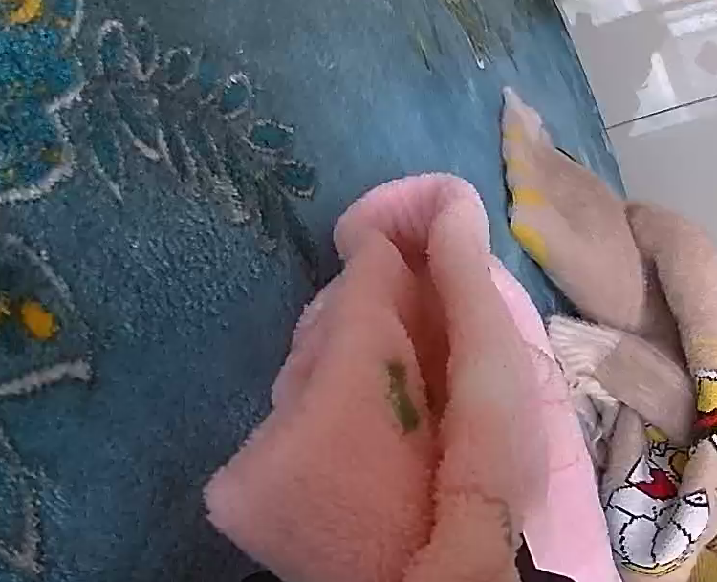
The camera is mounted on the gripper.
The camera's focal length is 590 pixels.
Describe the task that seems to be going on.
Handling or sorting clothes
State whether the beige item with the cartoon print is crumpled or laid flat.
Crumpled
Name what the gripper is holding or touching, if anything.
A fuzzy pink cloth item
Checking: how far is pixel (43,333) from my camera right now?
9.8 cm
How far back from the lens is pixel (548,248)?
40.3 cm
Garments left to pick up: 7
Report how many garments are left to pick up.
There are 7 garments left to pick up.
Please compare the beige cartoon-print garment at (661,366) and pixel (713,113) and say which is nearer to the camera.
the beige cartoon-print garment at (661,366)
